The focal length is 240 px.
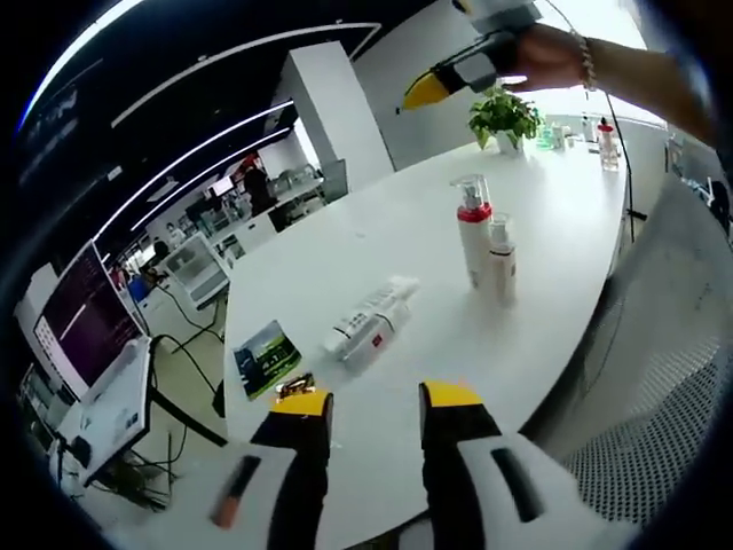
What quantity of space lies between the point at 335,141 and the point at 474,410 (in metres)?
3.073

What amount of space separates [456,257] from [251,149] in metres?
5.928

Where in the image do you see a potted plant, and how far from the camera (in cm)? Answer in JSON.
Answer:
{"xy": [505, 114], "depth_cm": 78.3}

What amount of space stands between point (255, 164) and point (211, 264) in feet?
13.766

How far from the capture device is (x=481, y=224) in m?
0.260

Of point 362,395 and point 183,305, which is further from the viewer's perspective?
point 183,305

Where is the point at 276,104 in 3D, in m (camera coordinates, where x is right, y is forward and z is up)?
(-1.942, 3.801, 3.518)

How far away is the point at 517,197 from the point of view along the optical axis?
21.16 inches

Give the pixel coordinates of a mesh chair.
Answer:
(654, 435)

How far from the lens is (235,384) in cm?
34.7

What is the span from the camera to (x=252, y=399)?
31.1cm

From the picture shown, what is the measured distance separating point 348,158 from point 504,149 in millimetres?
2191

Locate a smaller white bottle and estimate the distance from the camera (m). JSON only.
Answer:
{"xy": [501, 258], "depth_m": 0.256}

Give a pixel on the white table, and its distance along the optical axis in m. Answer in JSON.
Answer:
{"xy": [378, 218], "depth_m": 0.747}

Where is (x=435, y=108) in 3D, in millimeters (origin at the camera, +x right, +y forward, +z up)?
(835, 2482, 2142)

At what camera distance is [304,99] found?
2.426 m

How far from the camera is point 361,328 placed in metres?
0.325

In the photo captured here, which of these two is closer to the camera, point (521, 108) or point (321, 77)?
point (521, 108)

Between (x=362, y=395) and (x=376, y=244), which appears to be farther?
(x=376, y=244)

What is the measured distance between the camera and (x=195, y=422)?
477 mm

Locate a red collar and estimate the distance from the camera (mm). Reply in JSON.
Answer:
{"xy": [473, 214], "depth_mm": 261}

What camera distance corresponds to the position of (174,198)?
162.31 inches

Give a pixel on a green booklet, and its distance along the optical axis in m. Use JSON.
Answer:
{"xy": [265, 358], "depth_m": 0.380}
